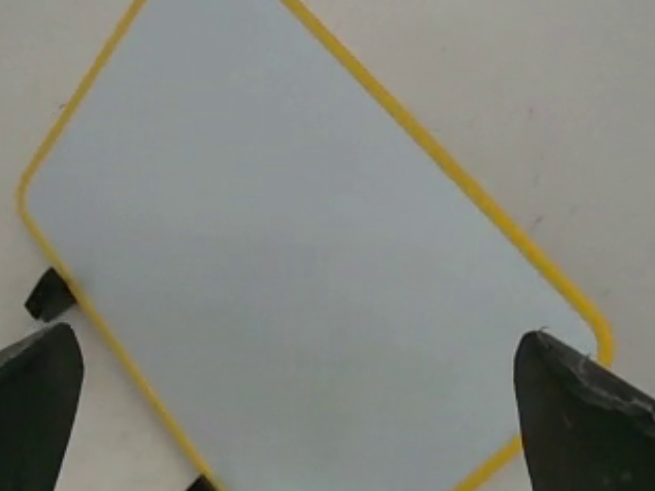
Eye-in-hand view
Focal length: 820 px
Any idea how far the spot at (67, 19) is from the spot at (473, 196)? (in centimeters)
35.7 centimeters
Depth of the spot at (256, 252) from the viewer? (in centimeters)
41.3 centimeters
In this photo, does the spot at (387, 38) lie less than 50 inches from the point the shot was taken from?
yes
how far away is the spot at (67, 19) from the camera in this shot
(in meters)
0.572 meters
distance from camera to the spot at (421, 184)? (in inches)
14.6 inches
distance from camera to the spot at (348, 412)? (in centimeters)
39.4 centimeters
